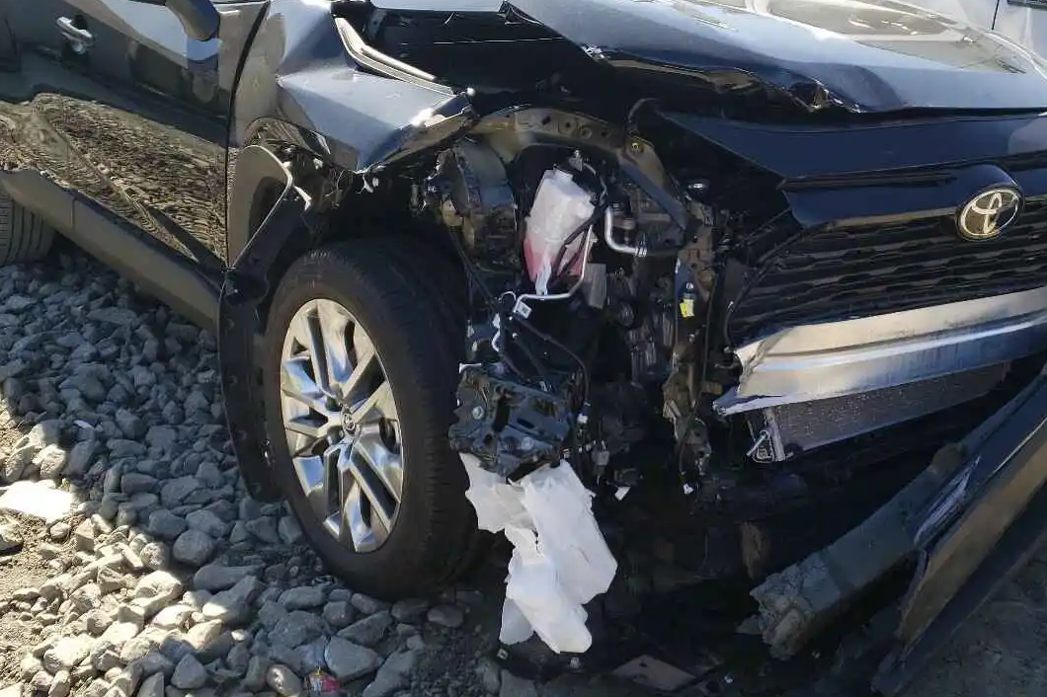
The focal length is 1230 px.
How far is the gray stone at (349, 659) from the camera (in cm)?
267.6
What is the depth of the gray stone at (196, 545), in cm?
311.1
